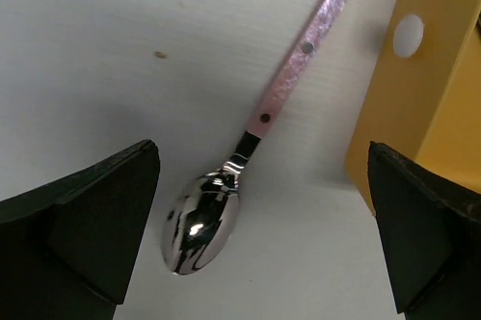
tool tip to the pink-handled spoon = 9.0cm
